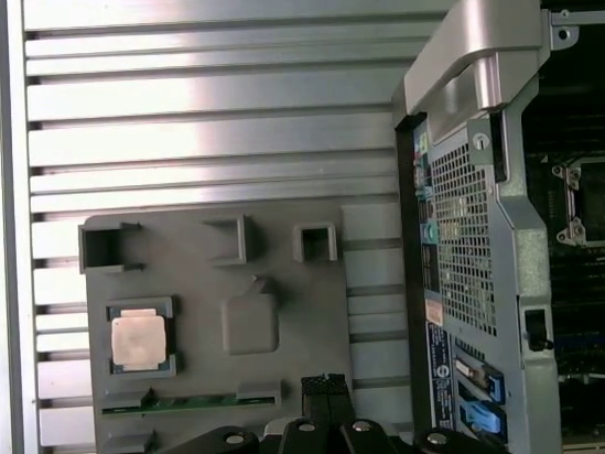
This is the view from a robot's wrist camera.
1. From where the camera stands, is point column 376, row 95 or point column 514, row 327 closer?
point column 514, row 327
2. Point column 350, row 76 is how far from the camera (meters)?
about 0.383 metres
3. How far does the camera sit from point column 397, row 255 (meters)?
about 0.380 metres
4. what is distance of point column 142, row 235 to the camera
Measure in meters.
about 0.369 metres
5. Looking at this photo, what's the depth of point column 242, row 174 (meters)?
about 0.379 metres
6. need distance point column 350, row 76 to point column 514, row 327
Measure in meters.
about 0.255 metres
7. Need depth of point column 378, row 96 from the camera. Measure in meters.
about 0.383 metres
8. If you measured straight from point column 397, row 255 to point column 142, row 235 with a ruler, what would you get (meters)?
about 0.218 metres
